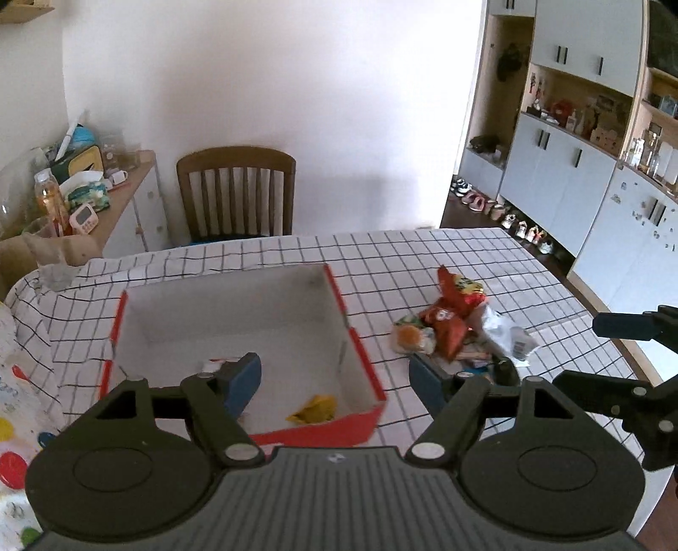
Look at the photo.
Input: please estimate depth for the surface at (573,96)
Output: 64.2 inches.
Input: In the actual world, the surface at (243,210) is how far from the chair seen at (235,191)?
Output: 3.1 inches.
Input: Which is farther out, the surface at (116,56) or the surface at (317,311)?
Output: The surface at (116,56).
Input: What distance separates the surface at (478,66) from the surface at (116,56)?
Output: 110.5 inches.
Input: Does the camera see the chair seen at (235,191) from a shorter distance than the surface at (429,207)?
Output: Yes.
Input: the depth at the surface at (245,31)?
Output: 29.9 inches.
